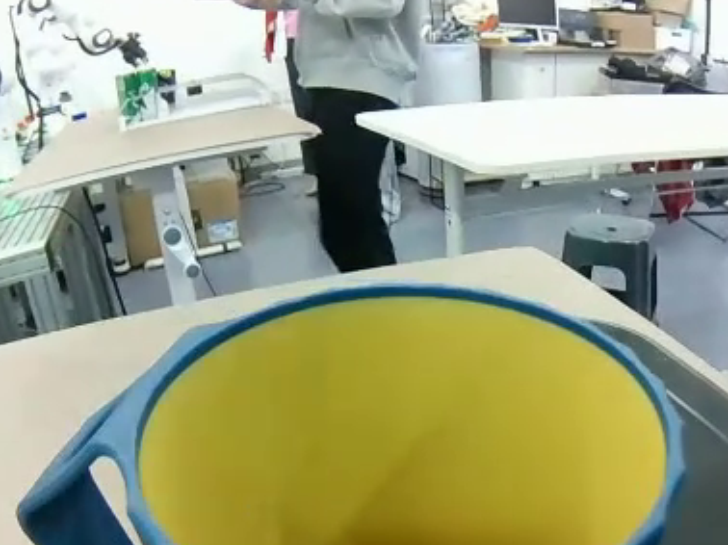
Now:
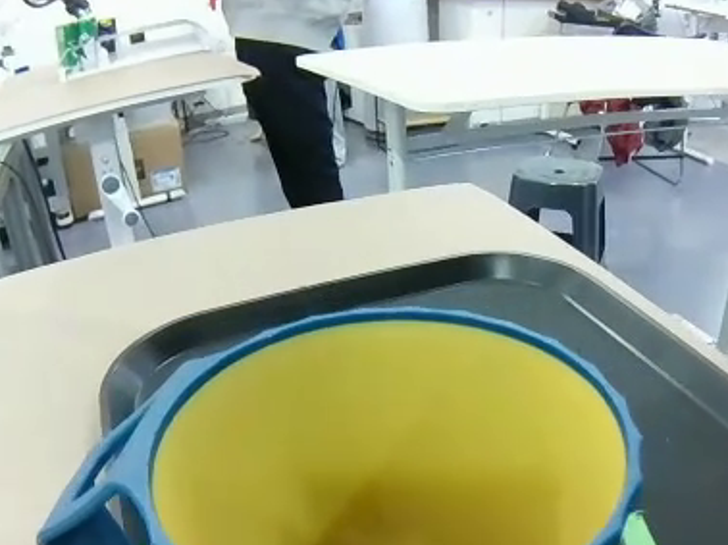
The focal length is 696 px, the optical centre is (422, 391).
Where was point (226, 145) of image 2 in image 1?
[282, 198]
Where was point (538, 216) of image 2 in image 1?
[590, 273]
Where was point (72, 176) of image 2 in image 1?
[129, 223]
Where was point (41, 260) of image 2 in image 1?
[98, 305]
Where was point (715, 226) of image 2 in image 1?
out of view
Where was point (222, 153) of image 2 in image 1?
[278, 206]
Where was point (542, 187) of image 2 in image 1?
[594, 245]
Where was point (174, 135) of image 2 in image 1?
[231, 187]
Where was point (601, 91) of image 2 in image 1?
[652, 152]
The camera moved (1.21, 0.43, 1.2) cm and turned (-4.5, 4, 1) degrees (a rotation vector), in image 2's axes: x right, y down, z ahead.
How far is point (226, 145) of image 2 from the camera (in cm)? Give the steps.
Match in image 1: (282, 198)
Lens distortion: too large to triangulate
Estimated depth ≈ 369.2 cm
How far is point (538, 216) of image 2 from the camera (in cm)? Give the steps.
Match in image 1: (590, 273)
Lens distortion: small
Corrected for the turn = (590, 273) rotated by (4.5, -4, -1) degrees = (539, 215)
Shift in x = 539 - 538 = 1 px, too small to triangulate
Estimated depth ≈ 213.2 cm
